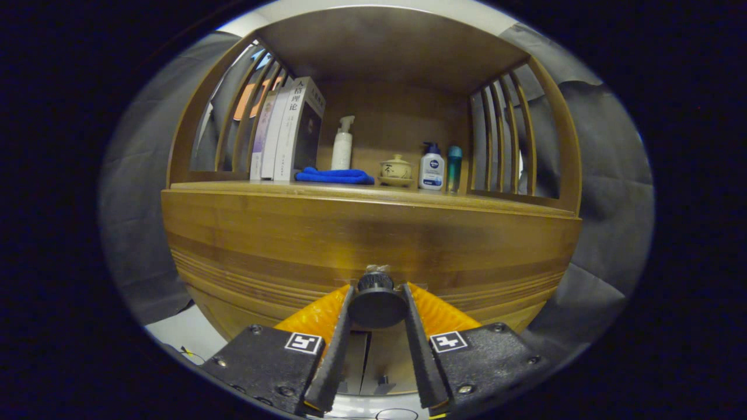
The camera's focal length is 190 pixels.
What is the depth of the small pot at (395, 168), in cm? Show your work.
True size ≈ 7.4 cm
Opposite edges: (380, 166), (411, 166)
Apparent size = 411 − 380 = 31 px
Depth = focal length × true size / apparent size = 190 × 7.4 / 31 = 45.4 cm
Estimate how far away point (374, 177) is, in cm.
50.1
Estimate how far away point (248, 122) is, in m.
0.273
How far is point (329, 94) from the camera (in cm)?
44.5
